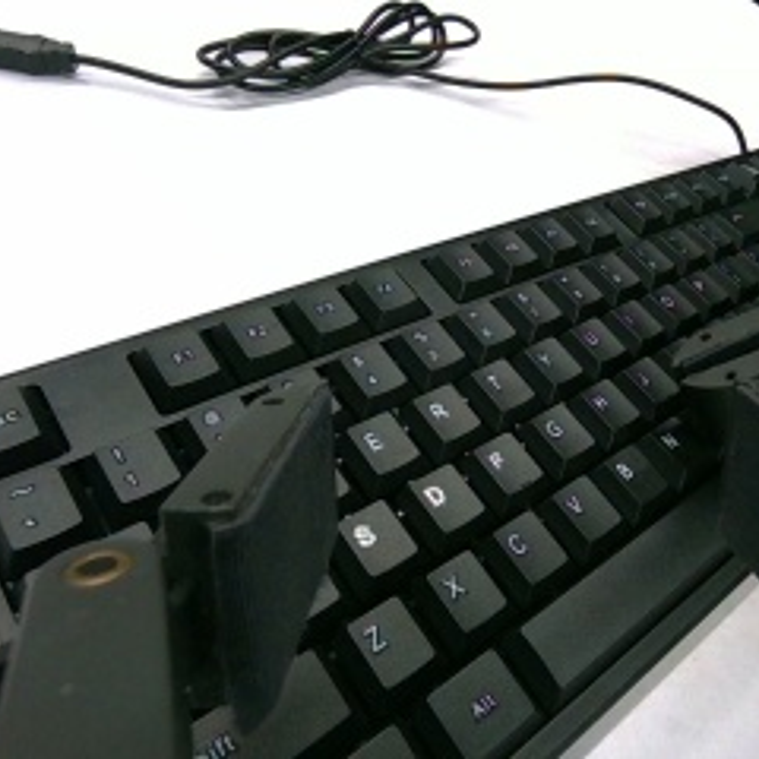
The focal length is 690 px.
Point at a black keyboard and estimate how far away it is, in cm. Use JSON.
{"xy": [536, 561], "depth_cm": 15.1}
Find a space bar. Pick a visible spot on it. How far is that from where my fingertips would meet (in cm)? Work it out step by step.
Where the fingertips would meet: pixel (536, 425), depth ≈ 11.4 cm
Space bar: pixel (573, 640), depth ≈ 14.3 cm
Forward = object depth - fingertip depth = 14.3 - 11.4 = 2.9 cm
Right of the fingertips ≈ 1.1 cm
Down from the fingertips ≈ 4.7 cm
Total distance = sqrt(forward^2 + right^2 + down^2) = sqrt(2.9^2 + 1.1^2 + 4.7^2) = 5.6 cm
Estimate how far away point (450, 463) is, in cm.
16.6
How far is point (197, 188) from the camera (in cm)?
22.9
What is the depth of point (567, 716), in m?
0.136
